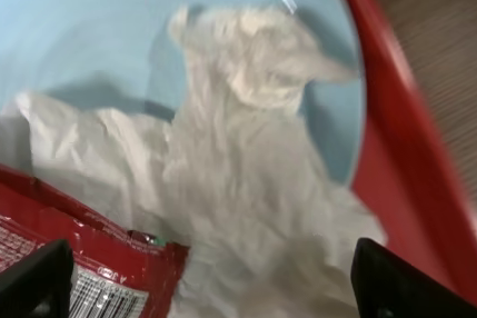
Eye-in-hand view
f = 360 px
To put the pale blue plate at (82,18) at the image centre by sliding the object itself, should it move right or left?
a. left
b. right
b
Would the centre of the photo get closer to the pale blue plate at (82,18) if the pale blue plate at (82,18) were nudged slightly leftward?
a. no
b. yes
a
